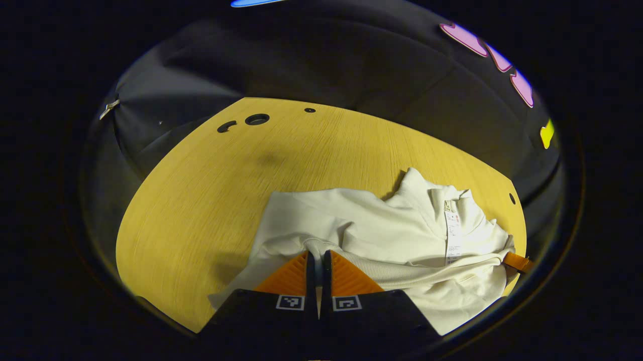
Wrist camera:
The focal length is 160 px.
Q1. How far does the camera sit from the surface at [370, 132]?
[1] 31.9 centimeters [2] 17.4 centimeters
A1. [1]

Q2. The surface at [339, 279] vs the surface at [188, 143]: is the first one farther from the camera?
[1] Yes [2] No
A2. [2]

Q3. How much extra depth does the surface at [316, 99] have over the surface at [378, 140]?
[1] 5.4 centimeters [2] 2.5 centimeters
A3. [1]

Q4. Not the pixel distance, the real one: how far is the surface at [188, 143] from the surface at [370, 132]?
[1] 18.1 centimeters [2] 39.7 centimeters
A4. [2]

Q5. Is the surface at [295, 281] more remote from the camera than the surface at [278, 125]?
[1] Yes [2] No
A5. [2]

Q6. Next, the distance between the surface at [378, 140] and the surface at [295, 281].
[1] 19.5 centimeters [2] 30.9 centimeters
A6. [2]

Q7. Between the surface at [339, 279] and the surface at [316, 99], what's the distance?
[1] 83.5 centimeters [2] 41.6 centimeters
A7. [2]

